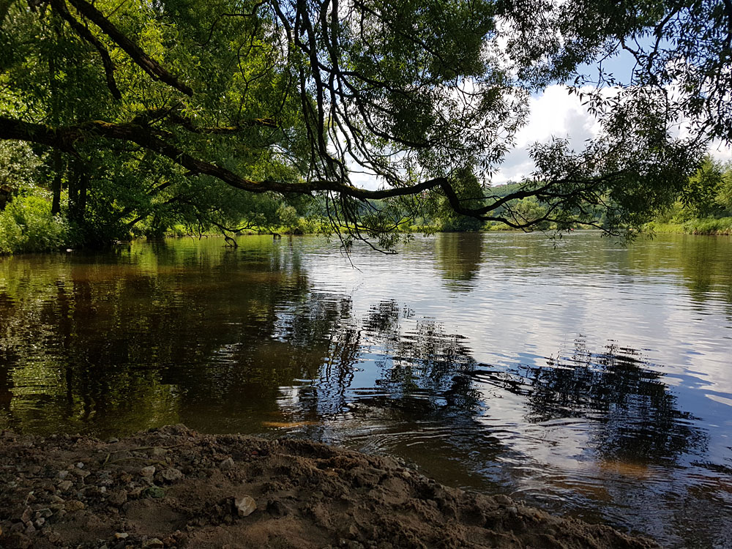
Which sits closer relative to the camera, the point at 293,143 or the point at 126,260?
the point at 293,143

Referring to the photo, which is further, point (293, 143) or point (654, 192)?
point (293, 143)

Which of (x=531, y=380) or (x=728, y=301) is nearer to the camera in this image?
(x=531, y=380)

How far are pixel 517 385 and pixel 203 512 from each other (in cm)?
594

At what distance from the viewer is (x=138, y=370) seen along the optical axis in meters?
8.51

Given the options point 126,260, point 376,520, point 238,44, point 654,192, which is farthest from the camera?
point 126,260

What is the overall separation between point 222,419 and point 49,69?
723 centimetres

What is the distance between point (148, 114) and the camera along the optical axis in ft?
36.4

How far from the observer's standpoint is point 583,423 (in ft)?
21.6

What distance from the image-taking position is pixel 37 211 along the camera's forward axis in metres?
31.7

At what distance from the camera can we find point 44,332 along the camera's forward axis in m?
10.9

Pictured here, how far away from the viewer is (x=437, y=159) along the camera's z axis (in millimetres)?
10320

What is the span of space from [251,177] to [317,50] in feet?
48.6

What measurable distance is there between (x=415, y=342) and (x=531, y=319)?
4148 millimetres

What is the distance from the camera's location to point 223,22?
10867 millimetres

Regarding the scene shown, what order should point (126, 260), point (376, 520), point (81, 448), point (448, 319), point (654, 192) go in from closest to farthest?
point (376, 520), point (81, 448), point (654, 192), point (448, 319), point (126, 260)

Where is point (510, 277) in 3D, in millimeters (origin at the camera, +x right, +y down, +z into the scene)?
(6686, 118, 22656)

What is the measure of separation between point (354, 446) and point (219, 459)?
1.79m

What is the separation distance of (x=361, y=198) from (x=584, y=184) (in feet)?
13.0

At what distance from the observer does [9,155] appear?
78.5ft

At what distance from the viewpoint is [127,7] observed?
61.8 feet

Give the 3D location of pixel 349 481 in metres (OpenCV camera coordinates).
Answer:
(-0.13, 1.66, 3.94)

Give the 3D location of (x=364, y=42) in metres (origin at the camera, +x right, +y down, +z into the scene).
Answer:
(-0.02, -4.56, 9.61)
